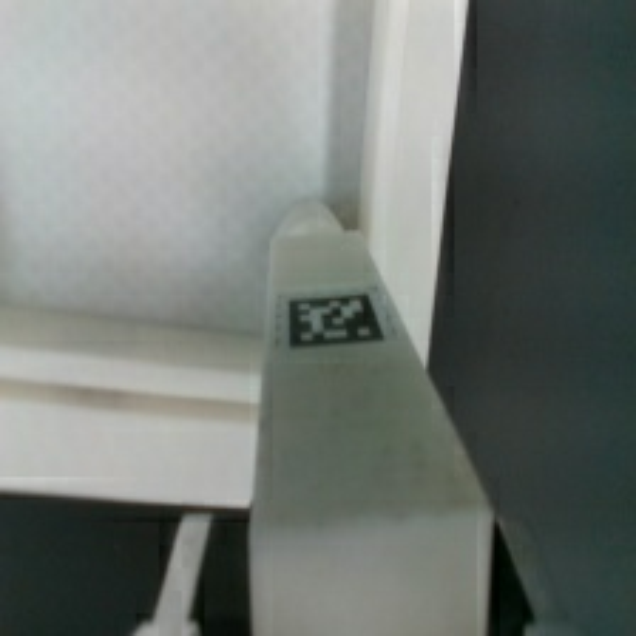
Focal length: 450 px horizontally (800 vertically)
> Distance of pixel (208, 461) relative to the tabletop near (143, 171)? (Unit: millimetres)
They're about 69 millimetres apart.
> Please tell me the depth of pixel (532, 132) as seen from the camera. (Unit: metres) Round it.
It's roughly 0.19 metres from the lens.
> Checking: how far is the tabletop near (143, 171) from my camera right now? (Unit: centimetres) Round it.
Around 18 centimetres.
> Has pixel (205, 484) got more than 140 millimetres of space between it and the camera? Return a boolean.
true
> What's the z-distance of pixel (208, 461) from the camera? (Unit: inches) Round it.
Around 7 inches.
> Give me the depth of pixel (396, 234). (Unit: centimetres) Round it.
The camera is 17 centimetres from pixel (396, 234).
